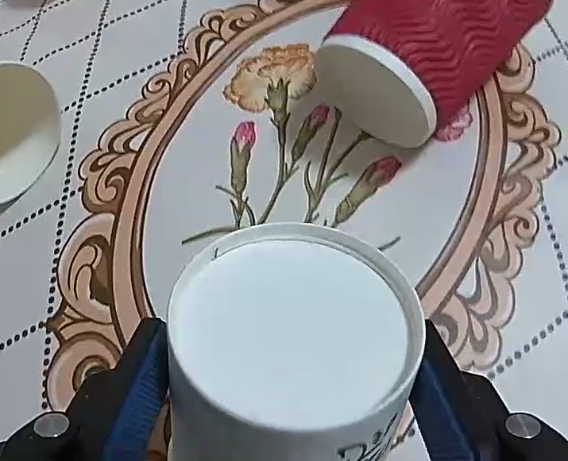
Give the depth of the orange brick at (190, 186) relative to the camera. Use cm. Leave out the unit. Not found.
Give me the depth of the surface at (341, 136). Use cm. Leave out the unit. 20.0
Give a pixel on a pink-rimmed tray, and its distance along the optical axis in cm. Not in frame.
